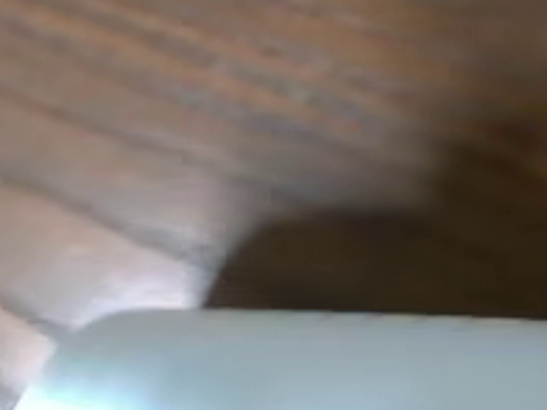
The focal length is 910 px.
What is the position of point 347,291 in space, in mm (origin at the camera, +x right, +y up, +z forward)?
(13, -16, 163)

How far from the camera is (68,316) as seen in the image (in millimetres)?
182

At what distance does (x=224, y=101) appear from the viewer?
0.166m

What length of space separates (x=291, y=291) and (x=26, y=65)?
0.069m

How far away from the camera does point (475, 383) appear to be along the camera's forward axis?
10.7cm

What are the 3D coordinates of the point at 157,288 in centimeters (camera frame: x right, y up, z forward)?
(-2.3, -1.6, 17.5)

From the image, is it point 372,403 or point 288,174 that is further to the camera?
point 288,174

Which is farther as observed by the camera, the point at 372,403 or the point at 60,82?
the point at 60,82

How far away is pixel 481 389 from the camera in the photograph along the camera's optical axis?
10.6 centimetres

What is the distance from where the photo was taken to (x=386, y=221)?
0.522ft

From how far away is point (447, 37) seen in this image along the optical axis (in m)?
0.153

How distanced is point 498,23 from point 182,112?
5.6 cm

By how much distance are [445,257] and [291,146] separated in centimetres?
3.3

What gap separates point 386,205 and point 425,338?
0.141 ft

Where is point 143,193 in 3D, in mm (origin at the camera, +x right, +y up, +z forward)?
(-25, 2, 173)

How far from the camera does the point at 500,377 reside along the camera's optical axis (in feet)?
0.352

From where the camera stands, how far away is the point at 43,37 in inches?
6.94

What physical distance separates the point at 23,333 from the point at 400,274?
0.265 ft

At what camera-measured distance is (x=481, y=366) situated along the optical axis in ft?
0.360

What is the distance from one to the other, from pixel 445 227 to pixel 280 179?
3.0cm
